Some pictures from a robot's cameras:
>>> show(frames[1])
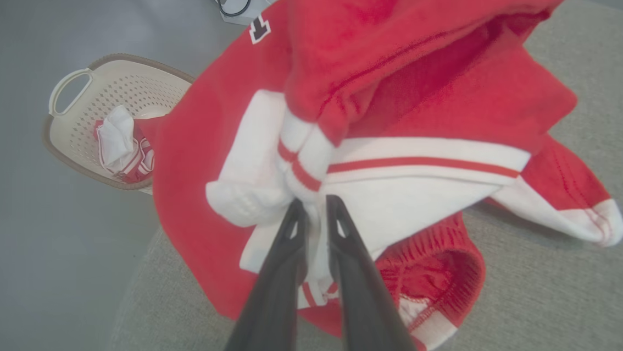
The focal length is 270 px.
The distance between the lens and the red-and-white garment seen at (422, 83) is 0.111 m.
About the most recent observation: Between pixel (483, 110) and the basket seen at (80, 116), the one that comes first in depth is pixel (483, 110).
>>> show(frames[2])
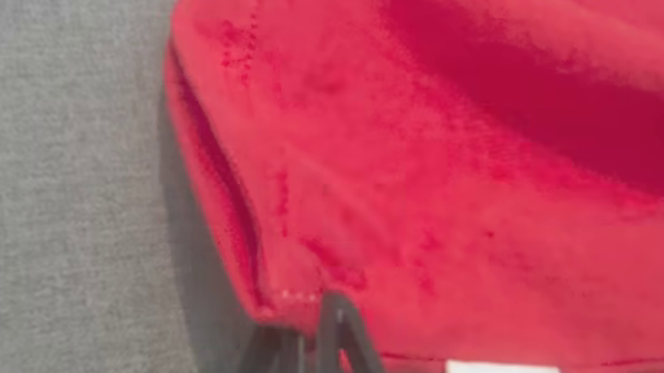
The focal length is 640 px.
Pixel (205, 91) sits 0.133 m from the camera.
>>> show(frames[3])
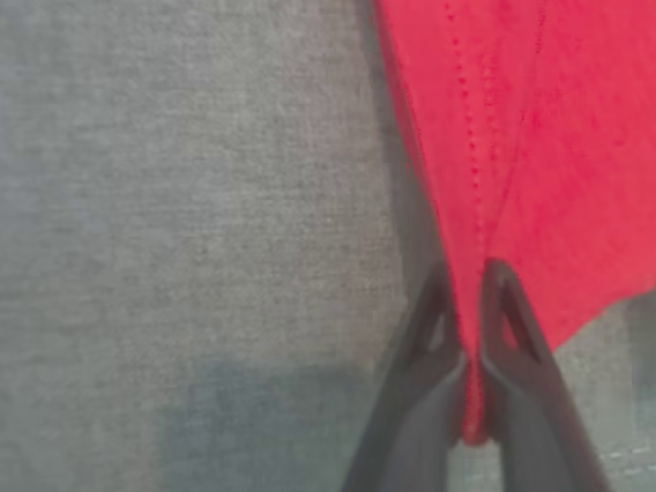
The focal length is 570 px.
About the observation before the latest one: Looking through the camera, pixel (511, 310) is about 0.132 m away.
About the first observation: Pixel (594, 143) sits 0.168 m from the camera.
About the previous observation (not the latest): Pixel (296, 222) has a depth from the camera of 0.122 m.
